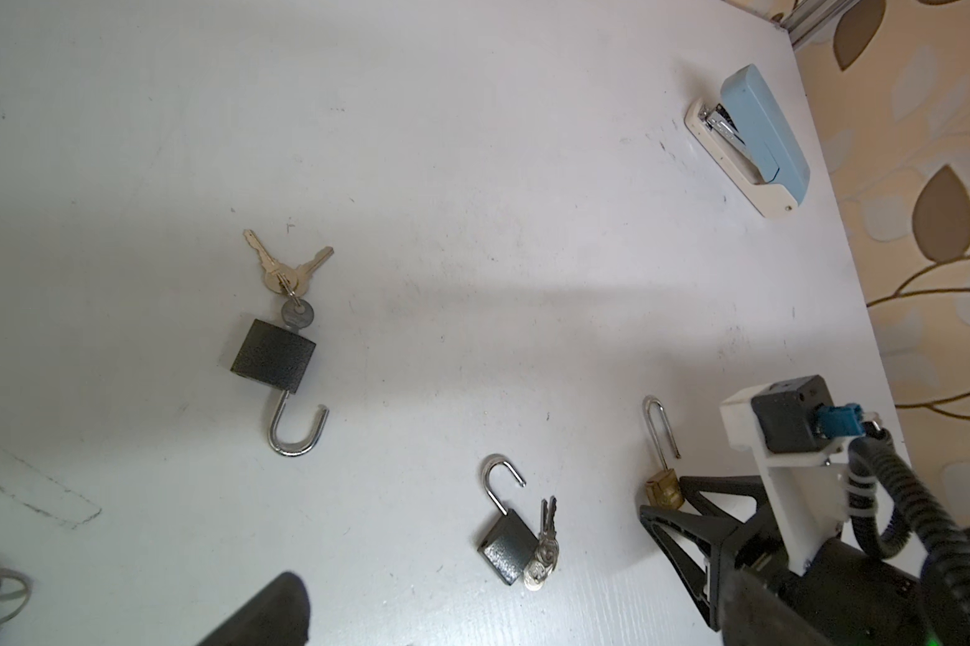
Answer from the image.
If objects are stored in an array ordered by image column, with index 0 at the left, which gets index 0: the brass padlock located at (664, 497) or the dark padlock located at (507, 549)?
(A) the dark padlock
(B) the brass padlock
A
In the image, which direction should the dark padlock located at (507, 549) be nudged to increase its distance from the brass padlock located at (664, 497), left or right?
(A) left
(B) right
A
